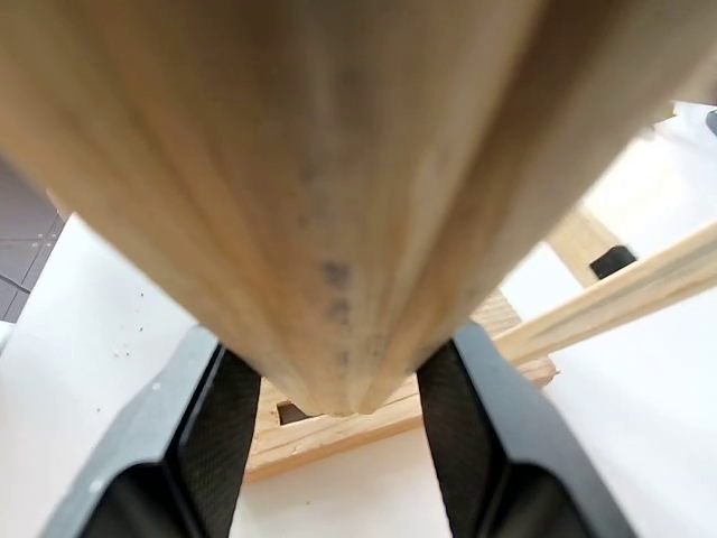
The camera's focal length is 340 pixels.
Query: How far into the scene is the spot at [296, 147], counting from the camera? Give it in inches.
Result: ~1.4 inches.
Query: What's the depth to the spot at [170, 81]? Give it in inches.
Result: ~1.3 inches.
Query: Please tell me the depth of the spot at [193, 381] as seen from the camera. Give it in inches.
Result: ~2.5 inches.
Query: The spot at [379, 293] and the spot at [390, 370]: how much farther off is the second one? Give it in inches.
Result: ~0.9 inches.
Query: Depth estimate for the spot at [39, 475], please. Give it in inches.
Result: ~7.4 inches.
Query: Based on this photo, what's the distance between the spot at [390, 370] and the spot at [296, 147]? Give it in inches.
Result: ~2.1 inches.
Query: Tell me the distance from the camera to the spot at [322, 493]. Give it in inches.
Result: ~7.7 inches.
